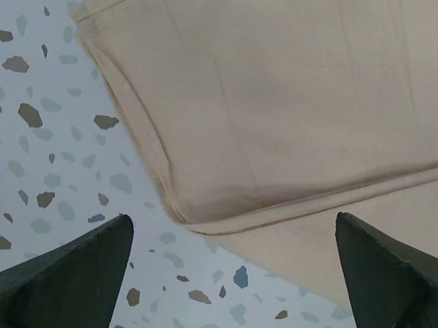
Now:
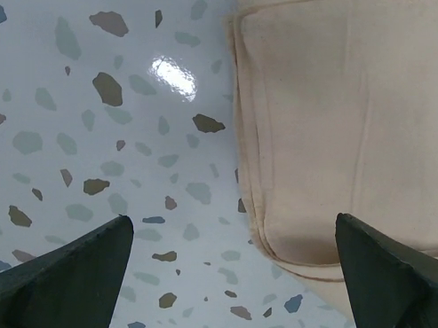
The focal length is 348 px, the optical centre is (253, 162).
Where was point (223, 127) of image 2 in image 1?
[117, 120]
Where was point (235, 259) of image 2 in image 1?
[172, 240]
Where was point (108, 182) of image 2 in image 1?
[53, 192]
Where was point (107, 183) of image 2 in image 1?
[53, 194]
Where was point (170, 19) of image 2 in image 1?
[52, 48]
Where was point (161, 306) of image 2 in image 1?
[130, 304]
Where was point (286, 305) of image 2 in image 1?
[235, 280]
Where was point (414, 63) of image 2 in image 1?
[237, 19]
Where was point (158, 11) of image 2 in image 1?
[43, 45]
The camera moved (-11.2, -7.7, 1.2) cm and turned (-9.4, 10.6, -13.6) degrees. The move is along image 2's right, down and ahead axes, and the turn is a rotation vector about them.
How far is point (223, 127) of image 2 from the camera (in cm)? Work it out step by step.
Match in image 1: (117, 120)
Lens distortion: small
Corrected for the turn = (117, 120) rotated by (9.4, -10.6, 13.6) degrees = (52, 9)
Disparity in x = 52 − 223 = -171 px
Pixels from centre = 52 − 253 = -201 px
Depth = (focal length × move right − pixels from centre × move ahead) / disparity = (348 × (-11.2) − (-201) × 1.2) / (-171) = (-3897.6 − (-241.2)) / (-171) = -3656.4 / (-171) = 21.4 cm
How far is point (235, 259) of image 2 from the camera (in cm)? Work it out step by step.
Match in image 1: (172, 240)
Lens distortion: small
Corrected for the turn = (172, 240) rotated by (9.4, -10.6, 13.6) degrees = (93, 155)
Disparity in x = 93 − 235 = -142 px
Pixels from centre = 93 − 253 = -160 px
Depth = (focal length × move right − pixels from centre × move ahead) / disparity = (348 × (-11.2) − (-160) × 1.2) / (-142) = (-3897.6 − (-192)) / (-142) = -3705.6 / (-142) = 26.1 cm
